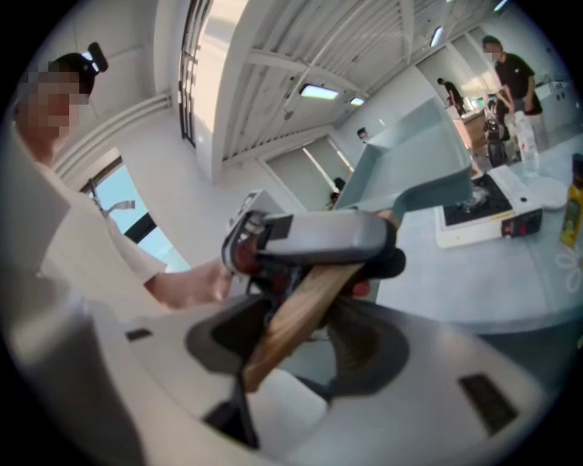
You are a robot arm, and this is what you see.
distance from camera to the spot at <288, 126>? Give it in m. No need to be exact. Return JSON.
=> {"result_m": 2.9}
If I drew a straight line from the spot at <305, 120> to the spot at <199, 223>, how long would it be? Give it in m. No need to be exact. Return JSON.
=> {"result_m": 3.7}
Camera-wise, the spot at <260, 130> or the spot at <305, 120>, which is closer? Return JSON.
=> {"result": "spot at <260, 130>"}
